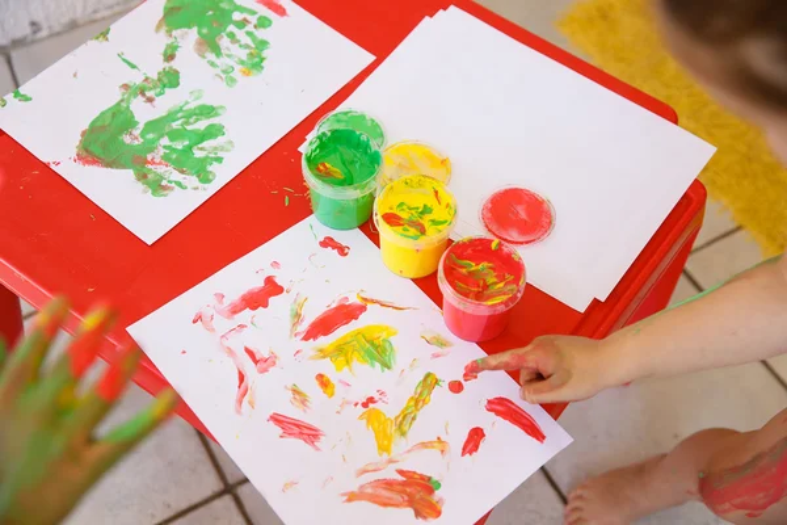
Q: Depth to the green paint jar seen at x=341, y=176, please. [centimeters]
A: 98.0 centimeters
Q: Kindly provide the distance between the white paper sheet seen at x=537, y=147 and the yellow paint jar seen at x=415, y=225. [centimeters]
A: 16.5 centimeters
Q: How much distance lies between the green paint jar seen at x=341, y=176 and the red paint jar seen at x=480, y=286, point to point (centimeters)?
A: 15.6 centimeters
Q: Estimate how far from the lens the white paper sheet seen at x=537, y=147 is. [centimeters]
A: 104.4 centimeters
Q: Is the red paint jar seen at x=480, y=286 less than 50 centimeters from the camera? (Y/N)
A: N
